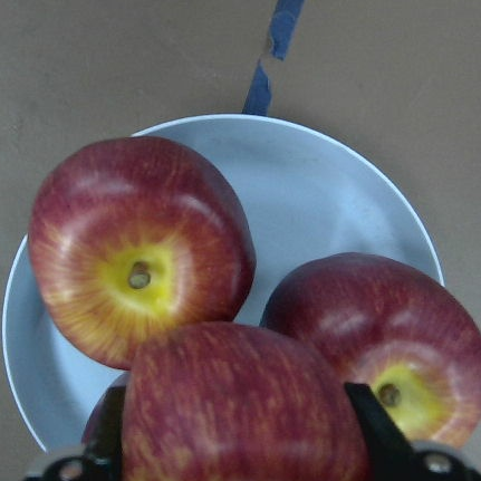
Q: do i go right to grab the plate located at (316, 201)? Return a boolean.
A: true
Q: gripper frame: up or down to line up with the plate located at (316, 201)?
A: up
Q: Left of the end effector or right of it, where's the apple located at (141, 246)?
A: left
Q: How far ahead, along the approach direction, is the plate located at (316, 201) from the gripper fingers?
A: 2.5 inches
